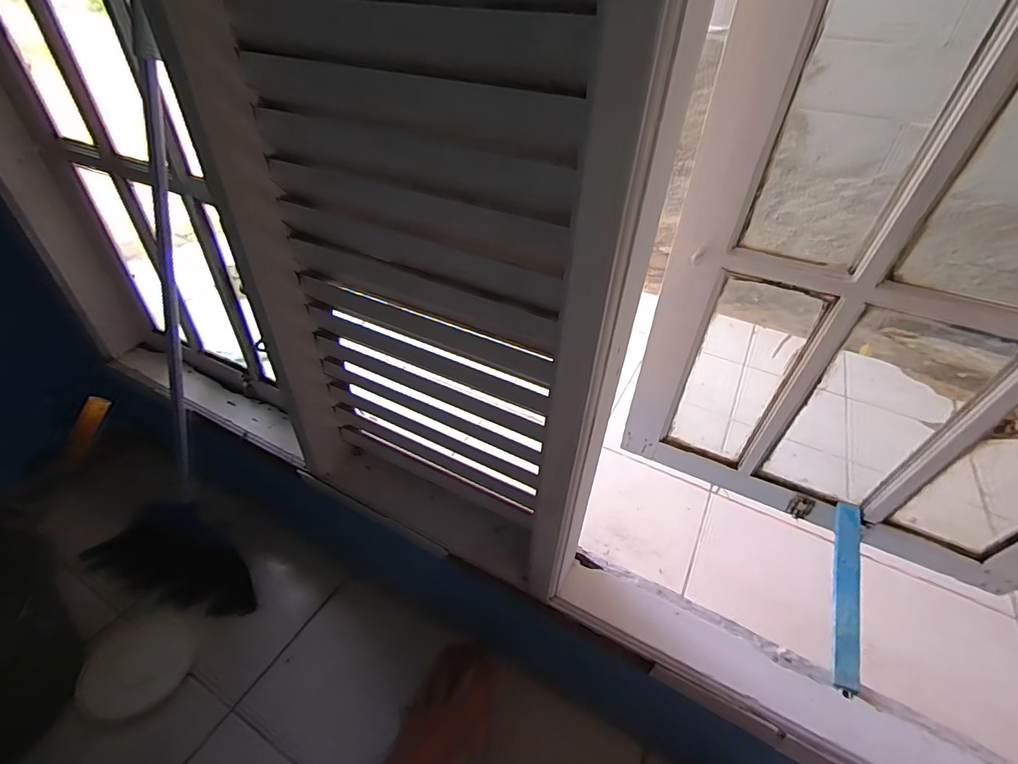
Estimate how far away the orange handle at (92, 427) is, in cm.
83.0
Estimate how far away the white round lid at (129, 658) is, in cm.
87.9
